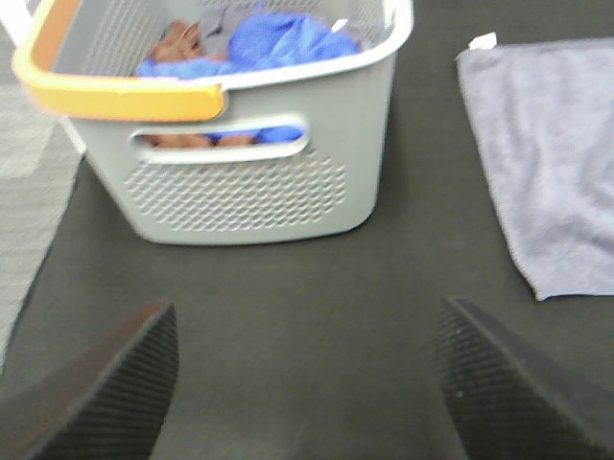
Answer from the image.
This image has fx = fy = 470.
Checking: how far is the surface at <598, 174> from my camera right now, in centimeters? ~45.8 cm
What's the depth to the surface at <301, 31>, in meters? ~0.513 m
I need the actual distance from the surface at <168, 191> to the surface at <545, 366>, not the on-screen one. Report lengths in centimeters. ~32.5 cm
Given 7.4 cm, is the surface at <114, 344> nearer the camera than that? no
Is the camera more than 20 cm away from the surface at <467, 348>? no
